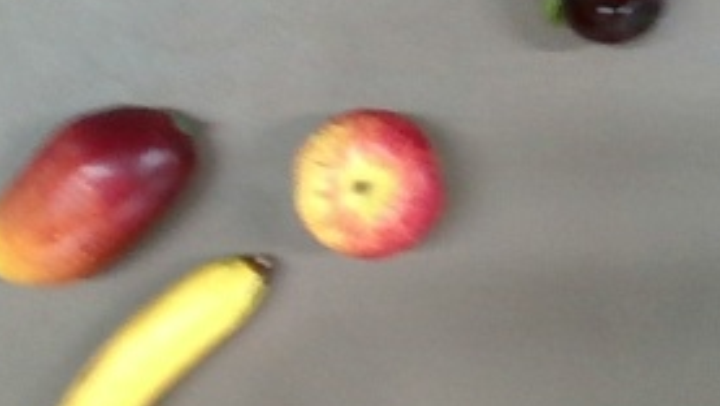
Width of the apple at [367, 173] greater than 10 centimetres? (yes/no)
no
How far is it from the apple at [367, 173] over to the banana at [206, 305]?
11.2 centimetres
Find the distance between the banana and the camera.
51.0 centimetres
